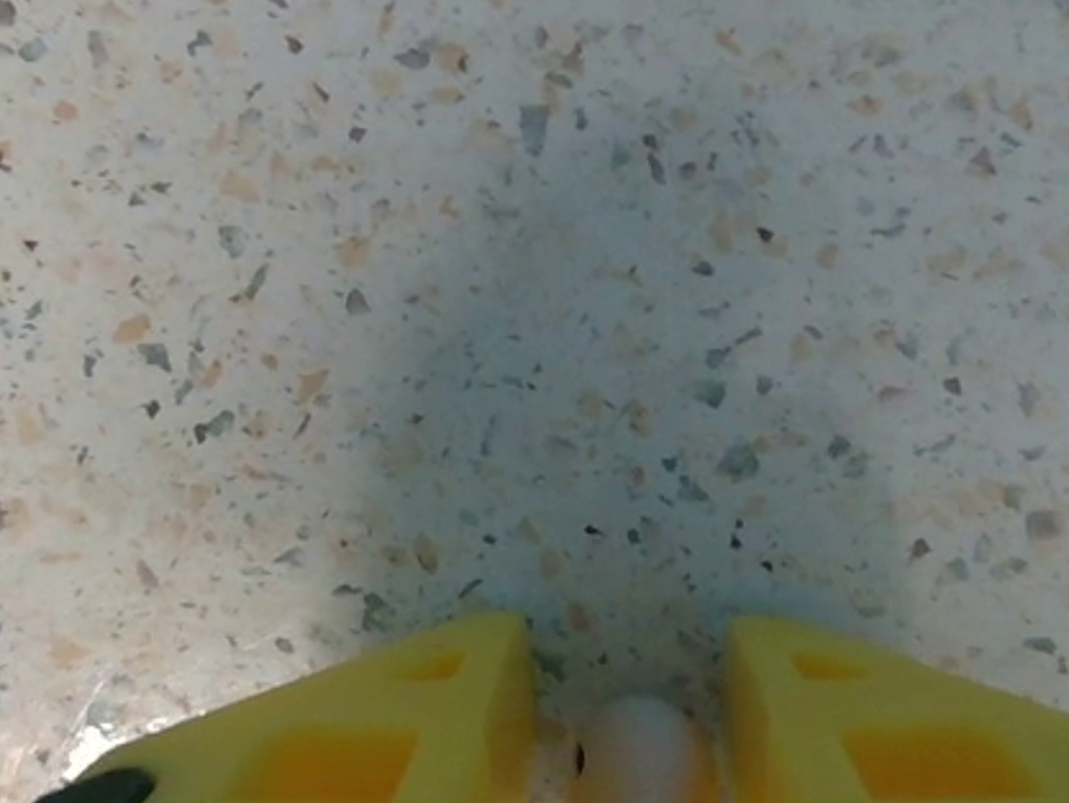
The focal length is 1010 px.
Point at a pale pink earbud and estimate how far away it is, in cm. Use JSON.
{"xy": [639, 796], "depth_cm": 8.3}
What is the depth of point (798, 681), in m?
0.07
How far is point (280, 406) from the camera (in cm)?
9.1
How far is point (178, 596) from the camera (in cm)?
9.3
